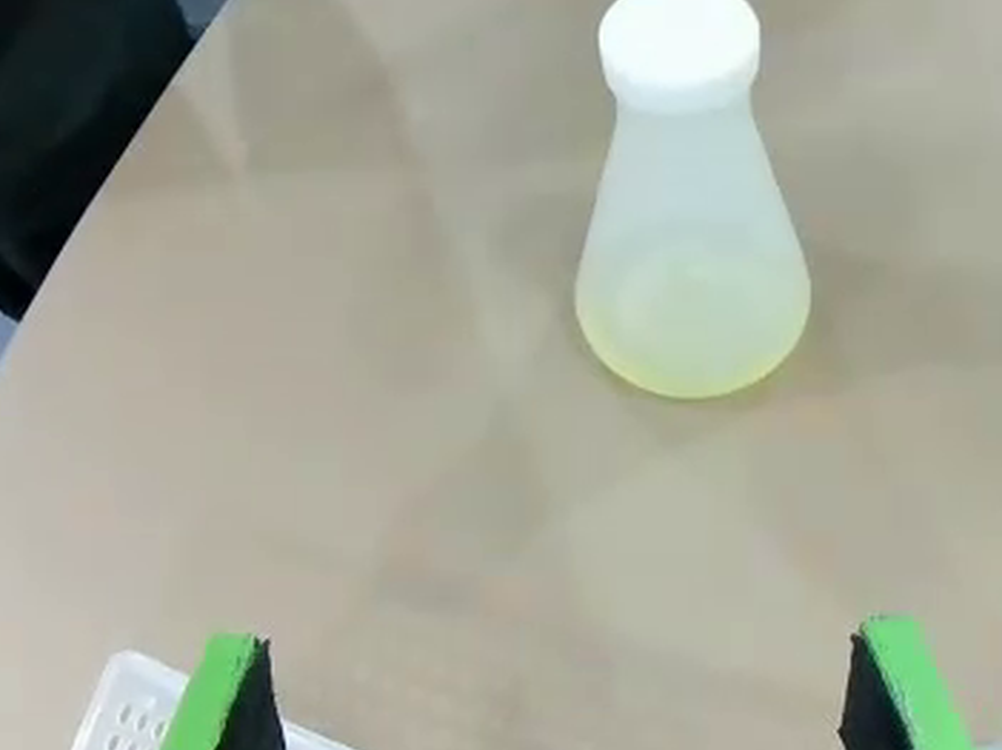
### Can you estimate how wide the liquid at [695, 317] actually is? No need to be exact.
10 cm.

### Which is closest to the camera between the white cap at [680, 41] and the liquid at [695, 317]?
The white cap.

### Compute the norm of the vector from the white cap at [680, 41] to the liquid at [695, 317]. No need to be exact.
12 cm.

